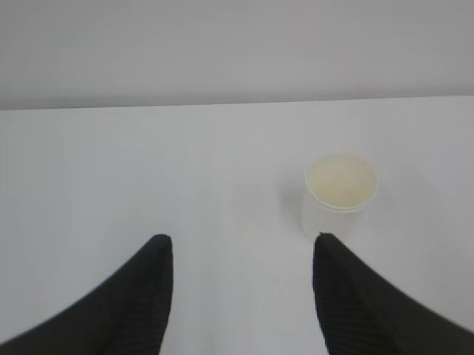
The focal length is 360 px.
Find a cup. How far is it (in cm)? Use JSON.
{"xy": [341, 181], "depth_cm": 37.1}
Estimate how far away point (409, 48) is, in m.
0.511
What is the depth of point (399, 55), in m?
0.520
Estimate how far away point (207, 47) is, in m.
0.495
